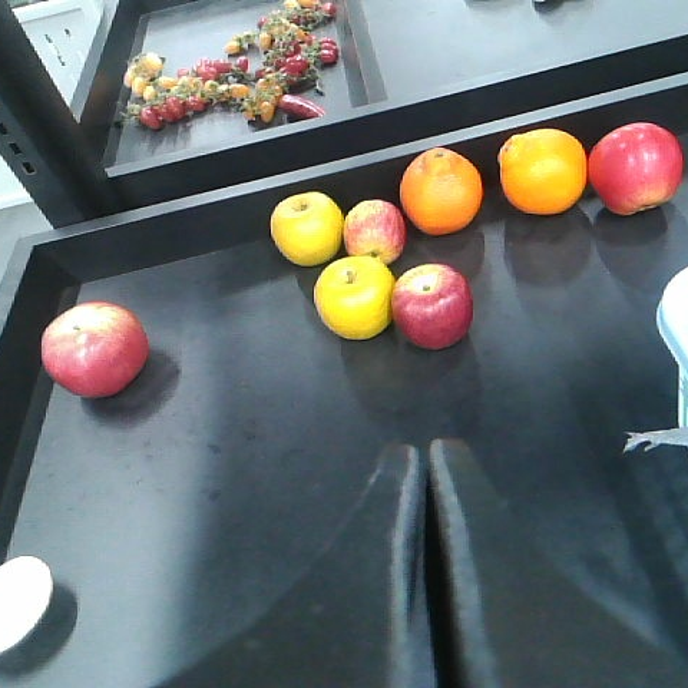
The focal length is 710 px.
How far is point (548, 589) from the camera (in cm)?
7.5
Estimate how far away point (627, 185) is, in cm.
71.5
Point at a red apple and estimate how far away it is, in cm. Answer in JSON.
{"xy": [96, 344], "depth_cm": 66.5}
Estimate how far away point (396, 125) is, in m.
0.89
